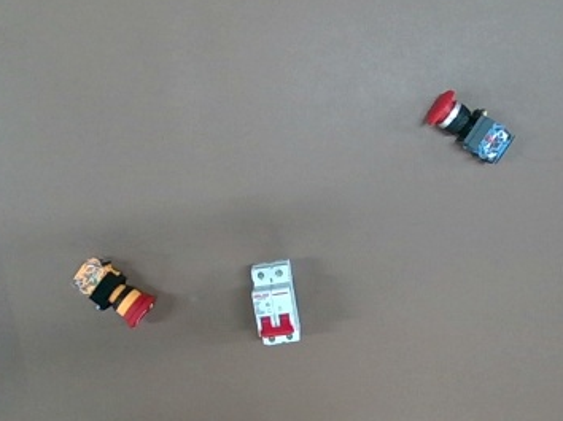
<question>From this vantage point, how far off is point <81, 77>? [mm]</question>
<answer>616 millimeters.</answer>
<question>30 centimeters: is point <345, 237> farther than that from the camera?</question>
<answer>Yes.</answer>
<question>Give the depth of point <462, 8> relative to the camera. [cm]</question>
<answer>58.6 centimeters.</answer>
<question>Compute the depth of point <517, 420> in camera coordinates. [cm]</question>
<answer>63.6 centimeters.</answer>
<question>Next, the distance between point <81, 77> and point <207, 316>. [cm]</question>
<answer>26.9 centimeters.</answer>
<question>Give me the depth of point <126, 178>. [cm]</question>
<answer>62.7 centimeters.</answer>
